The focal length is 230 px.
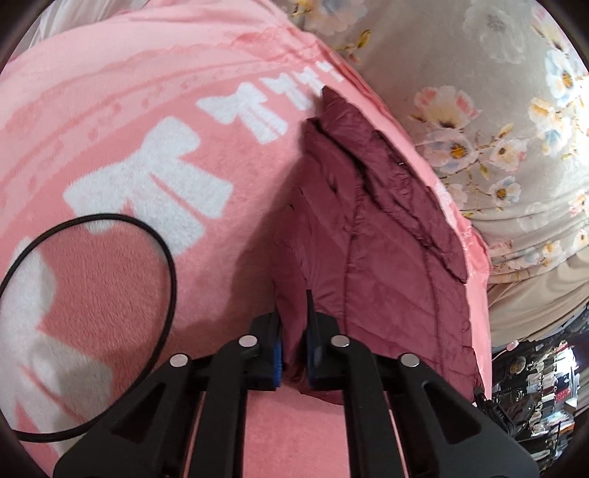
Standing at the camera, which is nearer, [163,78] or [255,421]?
[255,421]

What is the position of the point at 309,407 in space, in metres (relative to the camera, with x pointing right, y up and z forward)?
(0.010, -0.114, 0.121)

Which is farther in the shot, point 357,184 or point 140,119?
point 357,184

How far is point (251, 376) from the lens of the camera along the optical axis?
0.212ft

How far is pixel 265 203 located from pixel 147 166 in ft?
0.31

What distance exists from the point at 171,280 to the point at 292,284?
6.6 cm

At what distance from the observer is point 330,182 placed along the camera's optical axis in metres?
0.22

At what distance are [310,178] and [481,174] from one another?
824 mm

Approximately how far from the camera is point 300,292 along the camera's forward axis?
11.5 centimetres

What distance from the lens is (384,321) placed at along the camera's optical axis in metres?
0.18

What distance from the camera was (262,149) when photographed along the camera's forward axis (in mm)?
203

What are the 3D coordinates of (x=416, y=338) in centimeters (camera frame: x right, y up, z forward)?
(12.7, -10.4, 19.5)

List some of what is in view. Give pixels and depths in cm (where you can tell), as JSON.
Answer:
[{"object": "pink blanket", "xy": [122, 121], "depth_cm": 11.9}, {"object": "maroon quilted jacket", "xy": [372, 228], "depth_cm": 23.6}, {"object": "black cable", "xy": [170, 260]}, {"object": "floral sheet", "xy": [490, 121]}]

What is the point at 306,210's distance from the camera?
0.17 metres

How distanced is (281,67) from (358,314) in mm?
442

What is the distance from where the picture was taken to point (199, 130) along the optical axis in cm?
16.5

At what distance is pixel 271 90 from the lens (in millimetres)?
279

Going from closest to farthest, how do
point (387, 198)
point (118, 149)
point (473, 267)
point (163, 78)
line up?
point (118, 149) < point (163, 78) < point (387, 198) < point (473, 267)
